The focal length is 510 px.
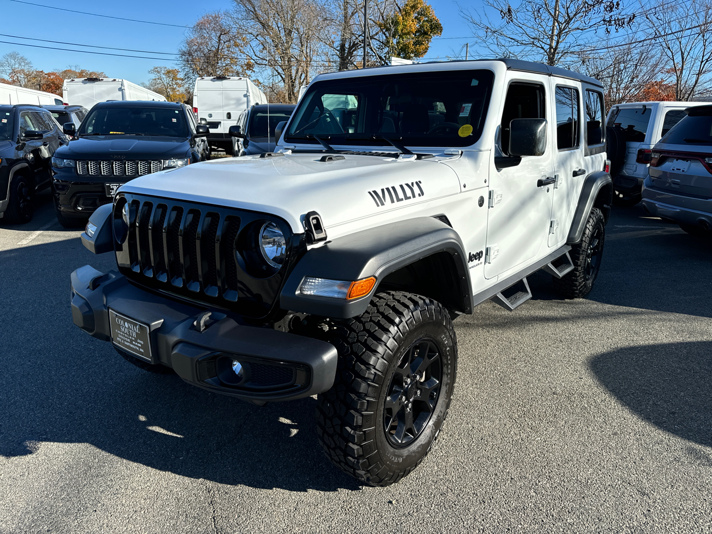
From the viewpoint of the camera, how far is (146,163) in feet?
22.7

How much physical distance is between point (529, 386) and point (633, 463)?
84 cm

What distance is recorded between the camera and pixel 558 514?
87.5 inches

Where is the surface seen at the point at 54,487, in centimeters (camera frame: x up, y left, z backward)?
(-104, 142, -239)

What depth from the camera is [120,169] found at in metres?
6.86

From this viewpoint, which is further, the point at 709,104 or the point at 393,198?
the point at 709,104

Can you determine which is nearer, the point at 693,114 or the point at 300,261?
the point at 300,261

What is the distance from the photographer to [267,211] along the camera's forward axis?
6.88ft

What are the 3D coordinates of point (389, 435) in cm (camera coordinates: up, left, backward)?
(-78, -15, -234)

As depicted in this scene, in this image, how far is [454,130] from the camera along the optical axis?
3.13 meters

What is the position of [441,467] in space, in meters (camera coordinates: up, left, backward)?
(-1.00, -0.43, -2.55)

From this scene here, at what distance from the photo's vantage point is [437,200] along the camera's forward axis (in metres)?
2.66

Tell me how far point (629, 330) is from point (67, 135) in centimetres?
1000

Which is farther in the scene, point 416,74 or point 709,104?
point 709,104

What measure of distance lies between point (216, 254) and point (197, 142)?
6382 millimetres

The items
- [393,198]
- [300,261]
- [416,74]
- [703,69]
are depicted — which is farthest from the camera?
[703,69]

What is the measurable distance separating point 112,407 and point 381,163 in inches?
84.3

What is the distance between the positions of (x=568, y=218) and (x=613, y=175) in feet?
19.8

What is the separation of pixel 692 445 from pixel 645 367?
95cm

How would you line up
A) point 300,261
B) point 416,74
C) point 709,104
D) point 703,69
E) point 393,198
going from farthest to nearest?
1. point 703,69
2. point 709,104
3. point 416,74
4. point 393,198
5. point 300,261

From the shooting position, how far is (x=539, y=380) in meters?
3.40

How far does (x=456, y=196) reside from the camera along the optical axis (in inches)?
110

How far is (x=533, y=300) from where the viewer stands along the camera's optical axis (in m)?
4.97
